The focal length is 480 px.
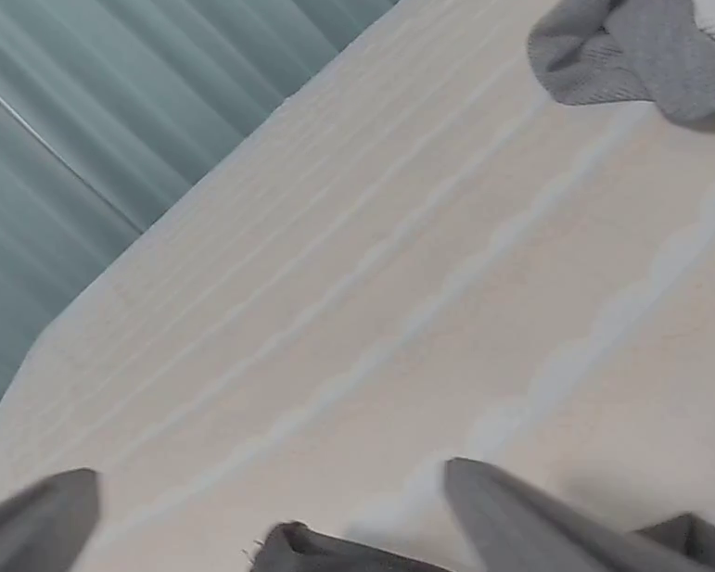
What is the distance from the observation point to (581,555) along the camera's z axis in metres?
0.070

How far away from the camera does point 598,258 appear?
184 millimetres

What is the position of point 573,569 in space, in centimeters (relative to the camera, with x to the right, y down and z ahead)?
(3.5, 4.4, 6.9)

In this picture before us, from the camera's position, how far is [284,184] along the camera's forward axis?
53.3 cm

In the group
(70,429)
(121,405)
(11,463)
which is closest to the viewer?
(121,405)

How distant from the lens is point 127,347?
503 millimetres

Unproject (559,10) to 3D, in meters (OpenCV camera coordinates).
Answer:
(0.124, -0.154, 0.249)

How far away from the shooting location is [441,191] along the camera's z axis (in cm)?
29.5

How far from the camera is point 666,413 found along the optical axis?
0.131m

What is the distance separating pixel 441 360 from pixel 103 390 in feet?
1.315

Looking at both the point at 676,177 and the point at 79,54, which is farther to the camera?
the point at 79,54

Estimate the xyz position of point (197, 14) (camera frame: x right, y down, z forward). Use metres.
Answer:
(-0.406, -0.719, 1.099)

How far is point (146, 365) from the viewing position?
1.385 ft

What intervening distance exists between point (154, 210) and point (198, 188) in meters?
0.472

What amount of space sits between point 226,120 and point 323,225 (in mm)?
1022

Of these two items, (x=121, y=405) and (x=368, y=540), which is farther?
(x=121, y=405)

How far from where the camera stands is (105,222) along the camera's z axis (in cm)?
132.1

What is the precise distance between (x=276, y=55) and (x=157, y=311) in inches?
37.11

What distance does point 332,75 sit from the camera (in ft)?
2.675

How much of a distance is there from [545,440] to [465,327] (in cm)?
6.7

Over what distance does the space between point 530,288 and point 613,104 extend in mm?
118

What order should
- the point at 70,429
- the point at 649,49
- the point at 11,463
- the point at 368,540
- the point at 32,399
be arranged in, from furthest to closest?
the point at 32,399
the point at 11,463
the point at 70,429
the point at 649,49
the point at 368,540

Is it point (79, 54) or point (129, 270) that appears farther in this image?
point (79, 54)
